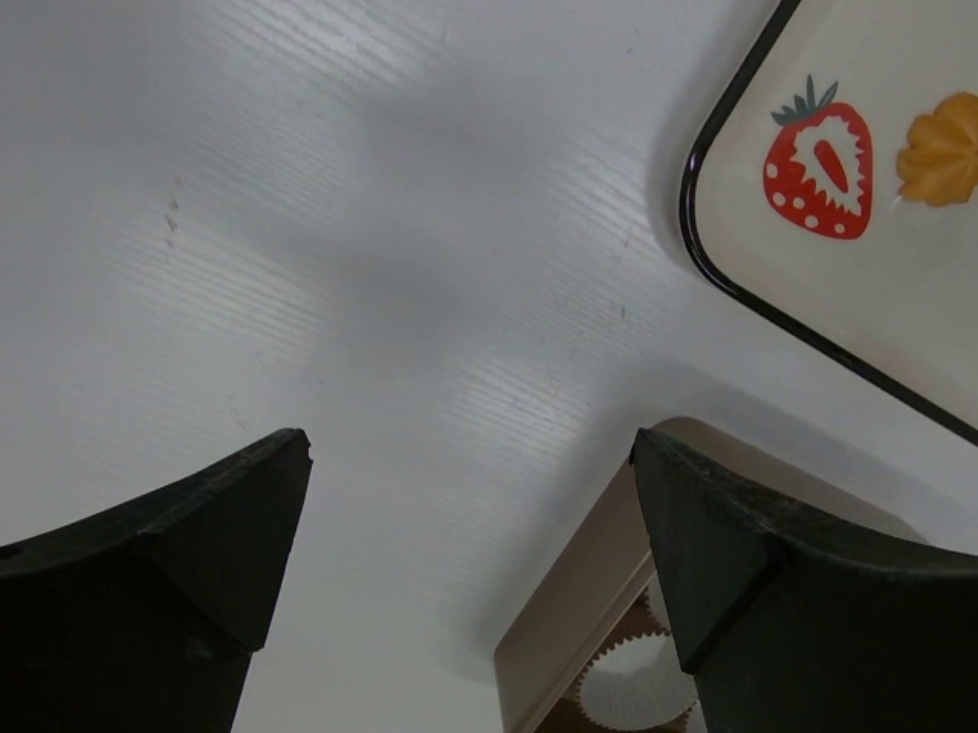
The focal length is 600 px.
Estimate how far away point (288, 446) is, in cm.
13.3
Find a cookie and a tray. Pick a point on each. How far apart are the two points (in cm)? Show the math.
Cookie: pixel (943, 148), depth ≈ 24.0 cm
Tray: pixel (720, 275), depth ≈ 23.7 cm
Offset across the image ≈ 10.6 cm
Depth offset = 24.0 - 23.7 = 0.3 cm
Distance = √(offset across the image² + depth offset²) = √(10.6² + 0.3²) = 10.6 cm
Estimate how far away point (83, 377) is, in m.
0.238
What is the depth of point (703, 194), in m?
0.238
